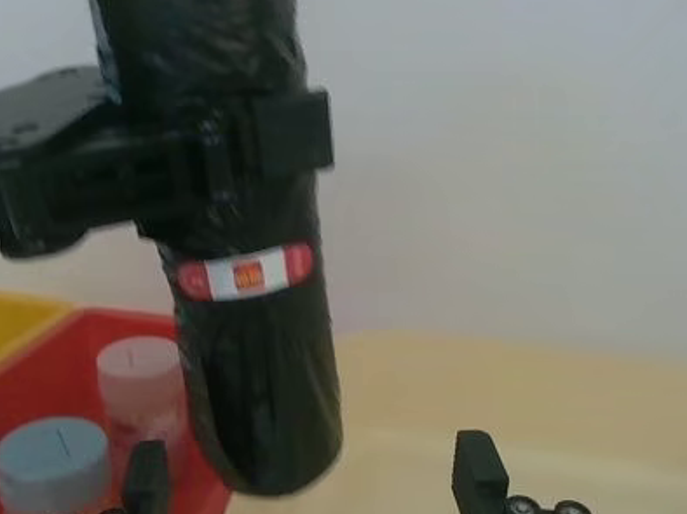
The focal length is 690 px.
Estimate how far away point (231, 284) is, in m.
0.16
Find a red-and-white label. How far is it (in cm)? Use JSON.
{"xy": [246, 276], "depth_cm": 16.3}
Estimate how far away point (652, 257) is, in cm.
40.2
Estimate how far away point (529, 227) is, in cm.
41.9
